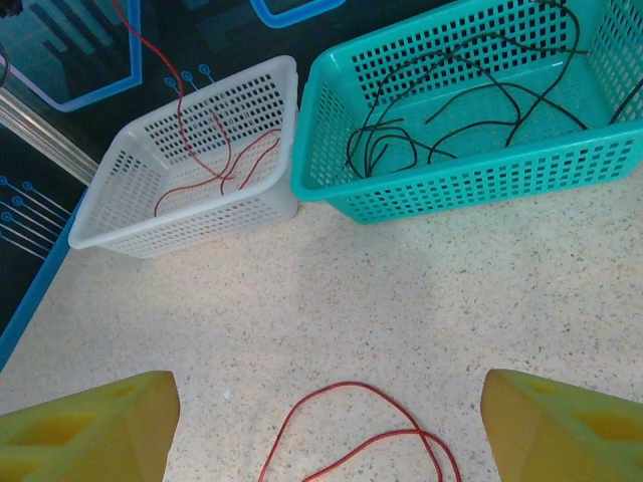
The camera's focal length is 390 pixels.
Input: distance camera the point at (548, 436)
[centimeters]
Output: 6.8 cm
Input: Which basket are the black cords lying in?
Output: In the teal basket
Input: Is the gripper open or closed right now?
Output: The gripper is open, with a wide gap between its two yellow-green fingers.
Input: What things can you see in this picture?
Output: I can see two plastic baskets, red and black cords, a speckled surface, a dark patterned backdrop and two gripper fingers.
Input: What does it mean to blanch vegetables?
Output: Boiling them briefly, then cooling them quickly
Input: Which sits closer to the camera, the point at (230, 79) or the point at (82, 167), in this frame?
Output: the point at (230, 79)
